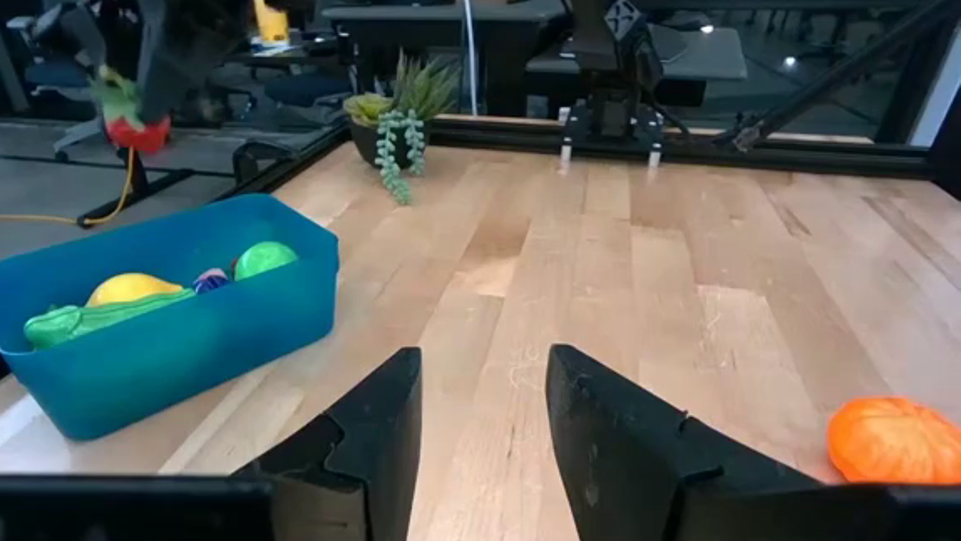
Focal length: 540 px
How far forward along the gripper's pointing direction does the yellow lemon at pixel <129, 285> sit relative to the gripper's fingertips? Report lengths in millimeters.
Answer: 229 millimeters
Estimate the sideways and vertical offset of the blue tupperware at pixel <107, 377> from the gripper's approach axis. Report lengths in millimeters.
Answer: left 178 millimeters / down 87 millimeters
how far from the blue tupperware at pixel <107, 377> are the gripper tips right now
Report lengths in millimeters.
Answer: 247 millimeters
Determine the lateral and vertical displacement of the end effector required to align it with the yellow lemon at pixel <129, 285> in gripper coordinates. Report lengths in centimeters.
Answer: left 20.5 centimeters / down 6.7 centimeters
